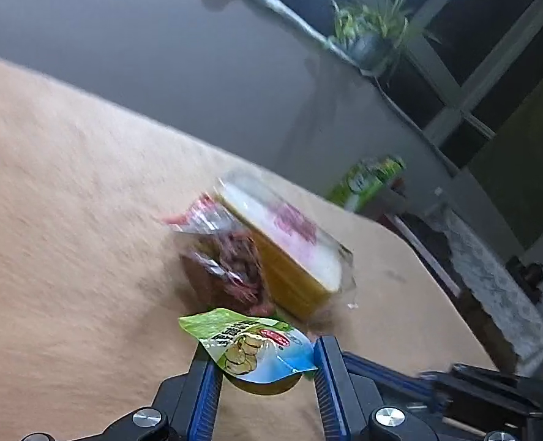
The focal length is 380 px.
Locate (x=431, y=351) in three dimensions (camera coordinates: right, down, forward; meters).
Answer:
(0.165, 0.132, 0.346)

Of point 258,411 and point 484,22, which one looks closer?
point 258,411

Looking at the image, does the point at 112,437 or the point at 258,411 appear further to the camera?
the point at 258,411

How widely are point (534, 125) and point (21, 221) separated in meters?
1.57

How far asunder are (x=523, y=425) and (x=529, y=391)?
3.0 cm

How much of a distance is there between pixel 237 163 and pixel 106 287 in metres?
0.24

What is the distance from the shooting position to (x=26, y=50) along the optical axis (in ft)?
1.75

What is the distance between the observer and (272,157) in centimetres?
94.6

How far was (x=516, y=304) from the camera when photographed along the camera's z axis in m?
1.08

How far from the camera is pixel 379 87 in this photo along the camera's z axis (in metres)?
0.92

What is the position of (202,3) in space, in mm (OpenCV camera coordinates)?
(-130, -419, 629)

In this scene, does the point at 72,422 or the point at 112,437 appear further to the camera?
the point at 72,422

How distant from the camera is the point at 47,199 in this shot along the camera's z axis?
17.4cm

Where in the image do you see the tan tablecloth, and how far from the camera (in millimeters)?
(0, 271), 125 millimeters

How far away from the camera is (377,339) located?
29.6cm

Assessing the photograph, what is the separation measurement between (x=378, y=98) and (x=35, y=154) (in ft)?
2.99

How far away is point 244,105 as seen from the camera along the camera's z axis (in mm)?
813

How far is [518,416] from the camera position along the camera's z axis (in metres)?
0.14
